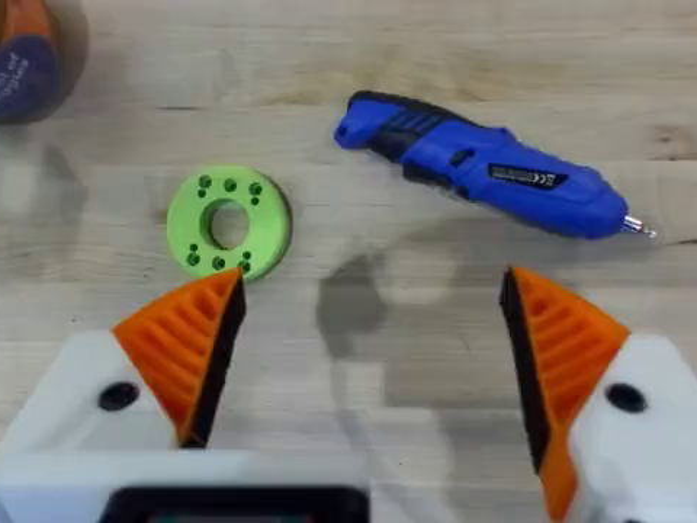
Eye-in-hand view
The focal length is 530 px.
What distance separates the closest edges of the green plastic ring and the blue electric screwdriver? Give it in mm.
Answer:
55
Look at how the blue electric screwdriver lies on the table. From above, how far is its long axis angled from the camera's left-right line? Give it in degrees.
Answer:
22
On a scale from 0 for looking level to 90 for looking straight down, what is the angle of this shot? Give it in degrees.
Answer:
84
